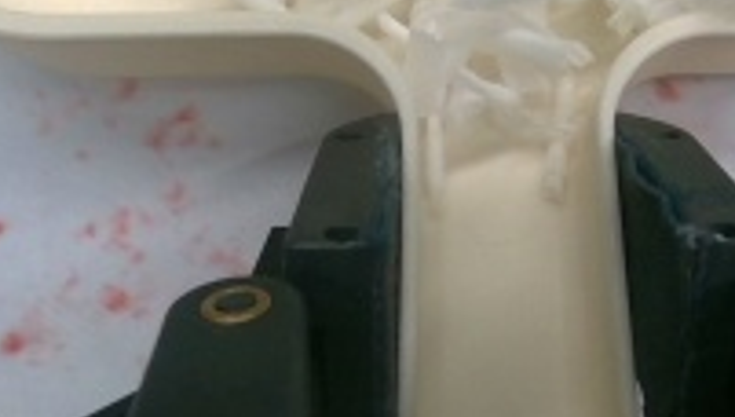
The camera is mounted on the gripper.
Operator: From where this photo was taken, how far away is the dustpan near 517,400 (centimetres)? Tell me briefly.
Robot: Roughly 9.4 cm.
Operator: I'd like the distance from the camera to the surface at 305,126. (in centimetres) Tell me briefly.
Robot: Somewhere near 11.8 cm.
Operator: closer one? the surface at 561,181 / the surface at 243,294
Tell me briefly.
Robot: Closer: the surface at 243,294
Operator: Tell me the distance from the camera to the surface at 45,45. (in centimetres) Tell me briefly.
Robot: Looks like 9.9 cm.
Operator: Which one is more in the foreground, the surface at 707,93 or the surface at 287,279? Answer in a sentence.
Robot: The surface at 287,279 is in front.
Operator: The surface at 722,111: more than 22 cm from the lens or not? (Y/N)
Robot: N.
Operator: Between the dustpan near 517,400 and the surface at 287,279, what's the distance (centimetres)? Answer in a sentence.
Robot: It comes to 3.6 cm.
